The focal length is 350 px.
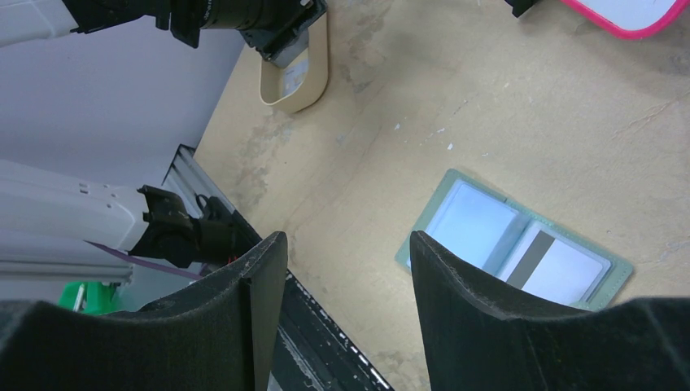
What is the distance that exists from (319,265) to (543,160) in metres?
0.268

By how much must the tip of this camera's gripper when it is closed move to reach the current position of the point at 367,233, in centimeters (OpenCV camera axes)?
(1.9, 2.0, 24.7)

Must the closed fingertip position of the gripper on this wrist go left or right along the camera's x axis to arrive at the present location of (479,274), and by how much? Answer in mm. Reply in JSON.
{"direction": "right", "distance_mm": 36}

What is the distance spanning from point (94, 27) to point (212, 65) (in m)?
0.448

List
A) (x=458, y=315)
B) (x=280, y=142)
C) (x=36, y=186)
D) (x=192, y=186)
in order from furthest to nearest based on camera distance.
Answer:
(x=192, y=186) → (x=280, y=142) → (x=36, y=186) → (x=458, y=315)

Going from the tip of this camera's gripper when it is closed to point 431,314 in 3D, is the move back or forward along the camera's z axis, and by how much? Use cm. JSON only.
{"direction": "back", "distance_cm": 4.1}

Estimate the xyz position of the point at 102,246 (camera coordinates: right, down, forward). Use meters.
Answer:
(-0.258, 0.046, 0.362)

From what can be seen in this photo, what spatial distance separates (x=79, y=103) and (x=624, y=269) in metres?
0.755

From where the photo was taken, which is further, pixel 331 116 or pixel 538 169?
pixel 331 116

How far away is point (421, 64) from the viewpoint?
0.394 m

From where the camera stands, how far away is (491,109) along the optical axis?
1.094ft

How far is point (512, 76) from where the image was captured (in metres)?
0.327

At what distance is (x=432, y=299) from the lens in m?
0.108

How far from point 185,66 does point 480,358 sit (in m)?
0.729

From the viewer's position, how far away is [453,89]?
36.2 centimetres

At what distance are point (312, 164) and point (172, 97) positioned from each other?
37.6 cm

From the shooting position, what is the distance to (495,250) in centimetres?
29.8

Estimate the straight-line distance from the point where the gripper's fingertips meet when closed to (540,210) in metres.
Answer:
0.213

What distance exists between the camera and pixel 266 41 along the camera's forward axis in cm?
39.1

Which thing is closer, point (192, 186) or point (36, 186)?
point (36, 186)

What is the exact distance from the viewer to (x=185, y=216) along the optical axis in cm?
46.6

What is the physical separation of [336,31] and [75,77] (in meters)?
0.428

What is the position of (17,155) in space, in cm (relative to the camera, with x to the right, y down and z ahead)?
(-53.8, -7.3, 56.2)

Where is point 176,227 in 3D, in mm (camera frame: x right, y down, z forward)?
(-217, 32, 437)

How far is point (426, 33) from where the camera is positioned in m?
0.396

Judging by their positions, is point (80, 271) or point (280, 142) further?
point (80, 271)

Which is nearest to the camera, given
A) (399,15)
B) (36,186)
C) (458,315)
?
(458,315)
